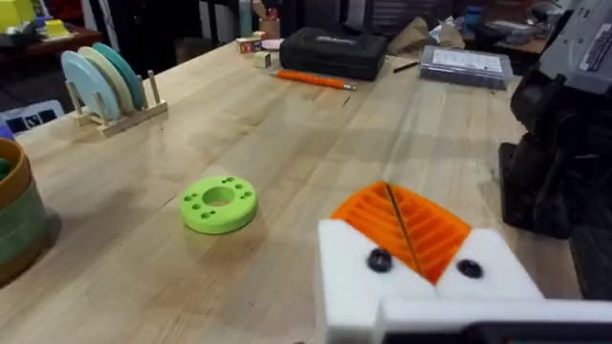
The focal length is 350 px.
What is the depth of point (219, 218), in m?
0.38
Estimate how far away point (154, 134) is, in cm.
55.9
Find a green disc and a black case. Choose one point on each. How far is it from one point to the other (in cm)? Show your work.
Green disc: pixel (220, 199), depth ≈ 42.6 cm
Black case: pixel (319, 52), depth ≈ 77.2 cm
Offset across the image ≈ 33.3 cm
Depth offset = 77.2 − 42.6 = 34.6 cm
Distance = √(offset across the image² + depth offset²) = √(33.3² + 34.6²) = 48.0 cm
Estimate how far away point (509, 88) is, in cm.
77.8
